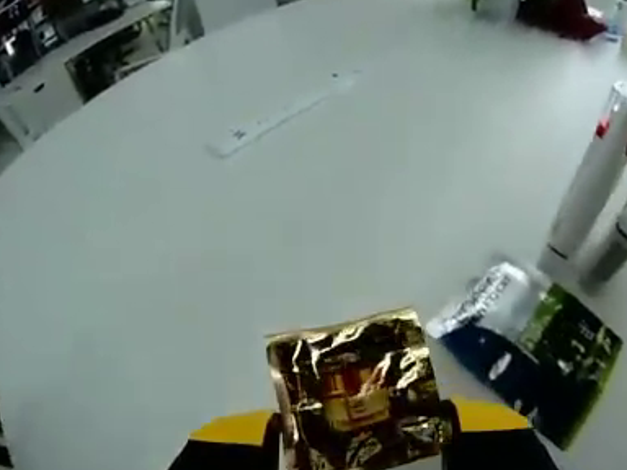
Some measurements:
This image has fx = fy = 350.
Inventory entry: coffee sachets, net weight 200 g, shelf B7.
Q: Could you estimate how far the sachets at pixel 528,345 is from the camera in mm? Answer in JSON.
A: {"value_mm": 225}
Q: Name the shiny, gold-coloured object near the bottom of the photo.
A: A foil packet
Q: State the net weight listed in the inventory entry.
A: The listed net weight is 200 g.
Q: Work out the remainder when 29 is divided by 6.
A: 5
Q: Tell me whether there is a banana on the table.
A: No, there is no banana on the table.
Q: The point at pixel 283,116 from the crinkled gold foil sachet at pixel 355,400, distance in mm? Answer in JSON.
A: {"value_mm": 435}
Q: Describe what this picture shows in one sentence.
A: A gripper with yellow and black fingers holds a shiny gold packet over a white table that has another packet, some tubes and a long thin white item on it.
